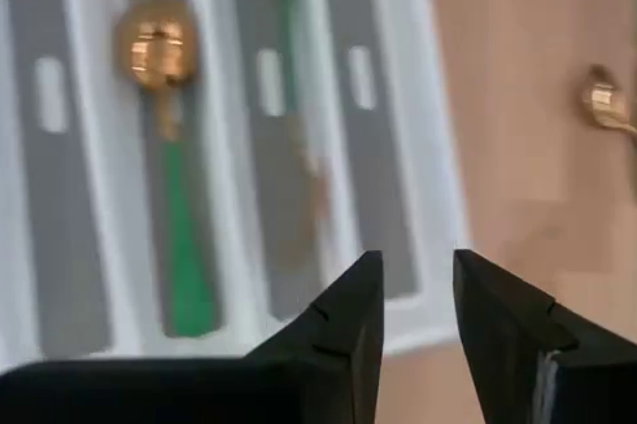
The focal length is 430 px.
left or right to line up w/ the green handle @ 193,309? I'm going with left.
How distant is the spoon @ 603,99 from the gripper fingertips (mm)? roughly 281 millimetres
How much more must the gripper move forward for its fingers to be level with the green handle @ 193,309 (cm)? 10.7 centimetres from the fingertips.
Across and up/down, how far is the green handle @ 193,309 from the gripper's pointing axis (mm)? Shift 115 millimetres left and 84 millimetres down.
